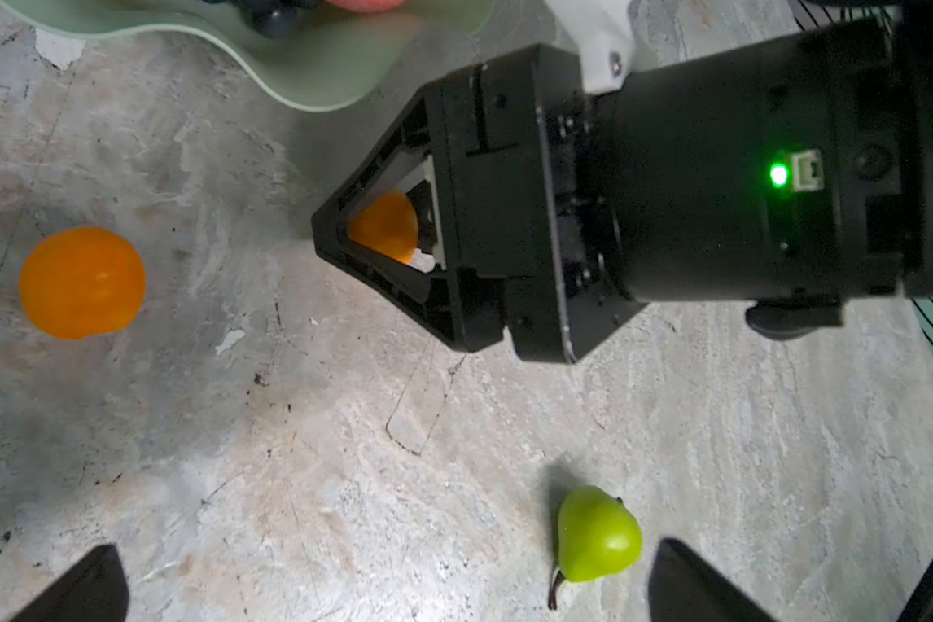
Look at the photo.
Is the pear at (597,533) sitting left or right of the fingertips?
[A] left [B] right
B
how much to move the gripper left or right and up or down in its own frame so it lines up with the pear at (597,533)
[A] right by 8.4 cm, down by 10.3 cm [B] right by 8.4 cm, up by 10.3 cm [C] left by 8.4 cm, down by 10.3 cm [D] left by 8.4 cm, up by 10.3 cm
A
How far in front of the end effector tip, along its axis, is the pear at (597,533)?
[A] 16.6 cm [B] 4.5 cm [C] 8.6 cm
C
